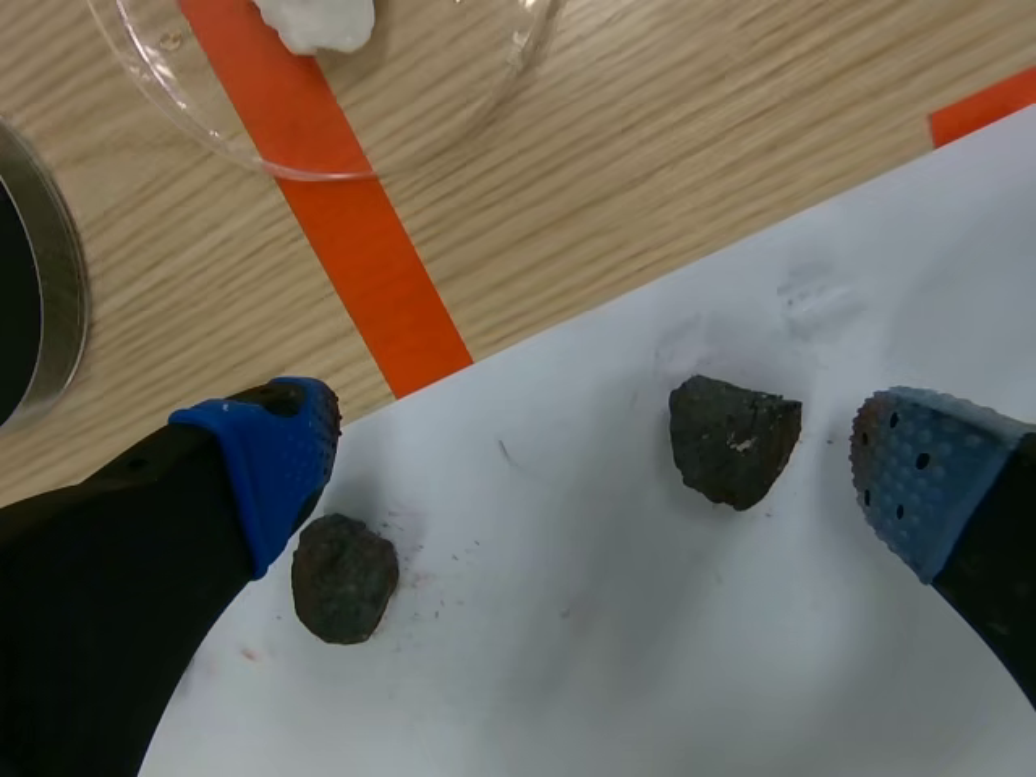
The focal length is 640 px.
Operator: Does the angular mineral @ (732, 439) measure less than 1 centimetre from side to side?
Robot: No
Operator: For a 5 centimetres opening, is the rounder mineral @ (343, 577) narrow enough?
Robot: Yes
Operator: Give an estimate of the distance between the rounder mineral @ (343, 577) and the angular mineral @ (732, 439).
Robot: 8.6 centimetres
Operator: Now determine: the angular mineral @ (732, 439) or the white paper @ (648, 649), which is farther from the camera?
Robot: The white paper
Operator: What is the depth value of the rounder mineral @ (343, 577)?
Robot: 13.8 centimetres
